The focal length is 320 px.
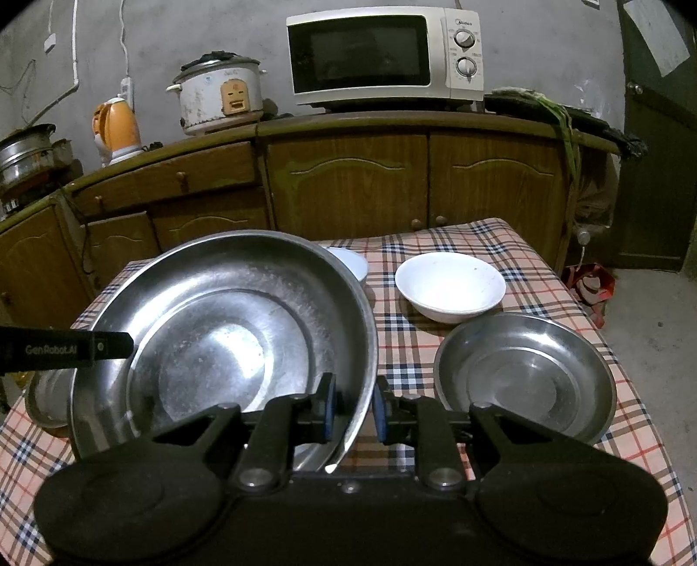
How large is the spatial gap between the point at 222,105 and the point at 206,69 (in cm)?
13.3

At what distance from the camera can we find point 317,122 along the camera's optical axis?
0.638 m

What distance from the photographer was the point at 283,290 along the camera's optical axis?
0.204 m

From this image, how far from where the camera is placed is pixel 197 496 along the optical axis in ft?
0.149

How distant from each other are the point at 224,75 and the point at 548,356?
3.335ft

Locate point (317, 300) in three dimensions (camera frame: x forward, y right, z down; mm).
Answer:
(192, -19, -3)

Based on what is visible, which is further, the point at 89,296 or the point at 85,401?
the point at 89,296

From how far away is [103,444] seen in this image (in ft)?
0.435

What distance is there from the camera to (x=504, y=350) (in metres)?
0.370

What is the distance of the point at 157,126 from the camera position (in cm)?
107.7

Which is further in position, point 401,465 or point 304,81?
point 304,81

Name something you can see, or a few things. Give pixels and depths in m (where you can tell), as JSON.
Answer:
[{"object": "door", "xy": [654, 152]}, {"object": "steel plate", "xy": [525, 374], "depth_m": 0.338}, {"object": "white bowl", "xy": [451, 287], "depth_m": 0.474}, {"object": "basin", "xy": [227, 340], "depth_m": 0.194}]

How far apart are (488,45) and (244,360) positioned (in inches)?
51.08

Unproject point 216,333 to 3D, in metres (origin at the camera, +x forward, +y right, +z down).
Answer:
(0.198, -0.087, 0.018)

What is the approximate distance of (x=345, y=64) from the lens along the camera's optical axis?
620mm

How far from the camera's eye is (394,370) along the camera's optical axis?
37.1 centimetres

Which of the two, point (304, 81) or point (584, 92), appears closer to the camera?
point (304, 81)

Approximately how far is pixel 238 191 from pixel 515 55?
1102 millimetres
